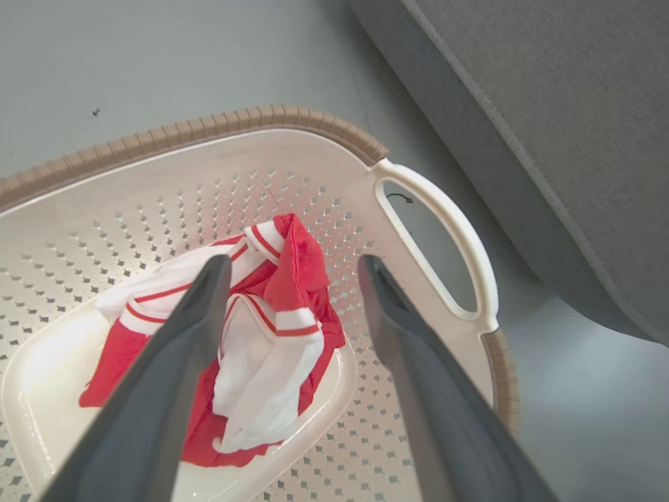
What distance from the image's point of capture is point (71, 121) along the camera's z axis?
300 millimetres

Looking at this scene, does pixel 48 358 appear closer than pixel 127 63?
Yes

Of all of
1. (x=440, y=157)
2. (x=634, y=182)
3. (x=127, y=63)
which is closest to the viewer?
(x=634, y=182)

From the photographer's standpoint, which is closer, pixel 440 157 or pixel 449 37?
pixel 449 37

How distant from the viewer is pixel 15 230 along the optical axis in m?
0.148

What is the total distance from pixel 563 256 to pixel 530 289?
0.128 meters

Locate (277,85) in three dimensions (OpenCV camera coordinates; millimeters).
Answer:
(-69, -200, 398)

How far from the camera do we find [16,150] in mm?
275

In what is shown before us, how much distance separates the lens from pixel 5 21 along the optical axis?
0.301 meters

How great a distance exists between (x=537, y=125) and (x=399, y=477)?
276mm

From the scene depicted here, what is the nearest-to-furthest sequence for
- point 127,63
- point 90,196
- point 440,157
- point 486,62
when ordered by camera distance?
point 90,196 < point 486,62 < point 127,63 < point 440,157

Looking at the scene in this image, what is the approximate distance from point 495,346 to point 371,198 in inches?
4.33

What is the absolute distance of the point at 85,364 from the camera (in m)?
0.246

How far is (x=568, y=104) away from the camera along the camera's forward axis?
25.9 cm

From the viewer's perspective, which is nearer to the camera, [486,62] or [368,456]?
[368,456]

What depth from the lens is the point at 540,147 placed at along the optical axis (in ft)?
0.944

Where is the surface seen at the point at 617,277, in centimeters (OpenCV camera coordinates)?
(22.9, 2.2, 28.9)

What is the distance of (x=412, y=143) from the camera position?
17.41 inches

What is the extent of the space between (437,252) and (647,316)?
0.614 feet

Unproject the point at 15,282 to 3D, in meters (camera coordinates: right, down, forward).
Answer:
(-0.180, 0.018, 0.174)

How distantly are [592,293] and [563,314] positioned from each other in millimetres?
144

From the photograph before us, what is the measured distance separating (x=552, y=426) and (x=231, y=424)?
0.377m

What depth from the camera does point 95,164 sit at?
0.150 meters
